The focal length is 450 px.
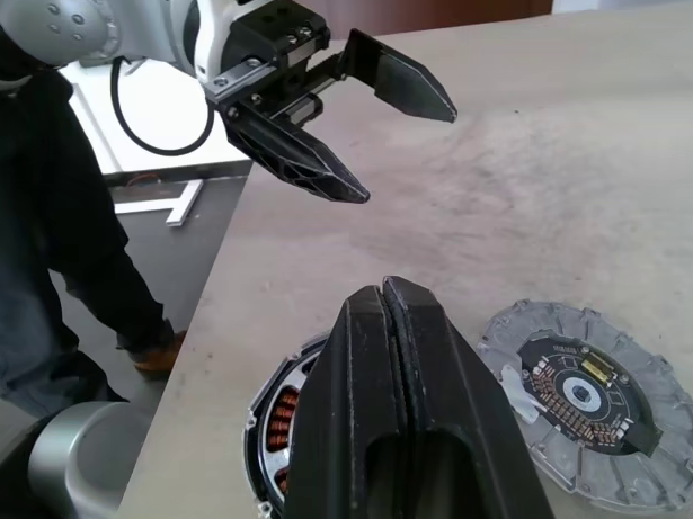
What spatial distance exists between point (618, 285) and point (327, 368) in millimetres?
210

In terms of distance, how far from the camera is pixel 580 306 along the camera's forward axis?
21.7 centimetres

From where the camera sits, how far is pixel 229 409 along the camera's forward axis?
7.95 inches

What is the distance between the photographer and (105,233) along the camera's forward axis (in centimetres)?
81.9

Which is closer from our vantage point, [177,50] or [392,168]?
[177,50]

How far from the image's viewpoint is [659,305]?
210 millimetres

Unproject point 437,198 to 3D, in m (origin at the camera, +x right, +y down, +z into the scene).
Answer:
(0.061, -0.041, 0.298)

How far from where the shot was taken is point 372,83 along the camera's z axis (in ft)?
0.78

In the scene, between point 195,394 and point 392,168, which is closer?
point 195,394

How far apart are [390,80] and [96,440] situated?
0.29 metres

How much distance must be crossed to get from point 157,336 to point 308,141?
93.2 centimetres

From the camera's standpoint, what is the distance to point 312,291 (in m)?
0.24

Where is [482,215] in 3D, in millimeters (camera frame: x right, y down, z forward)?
(87, -28, 282)

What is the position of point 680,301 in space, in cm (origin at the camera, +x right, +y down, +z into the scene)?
(16.0, 2.0, 21.1)

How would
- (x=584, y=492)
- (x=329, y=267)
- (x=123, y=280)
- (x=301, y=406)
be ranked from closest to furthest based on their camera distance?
(x=301, y=406) < (x=584, y=492) < (x=329, y=267) < (x=123, y=280)

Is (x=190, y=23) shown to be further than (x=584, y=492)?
Yes

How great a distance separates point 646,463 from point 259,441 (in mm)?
134

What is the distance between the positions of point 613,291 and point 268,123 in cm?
18.5

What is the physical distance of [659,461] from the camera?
14.7cm

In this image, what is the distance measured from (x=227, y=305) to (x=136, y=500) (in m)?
0.10

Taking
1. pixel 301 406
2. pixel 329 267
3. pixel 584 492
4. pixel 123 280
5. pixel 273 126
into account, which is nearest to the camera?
pixel 301 406

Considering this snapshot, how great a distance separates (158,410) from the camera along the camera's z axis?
210 mm

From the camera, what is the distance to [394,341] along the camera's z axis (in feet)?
0.24
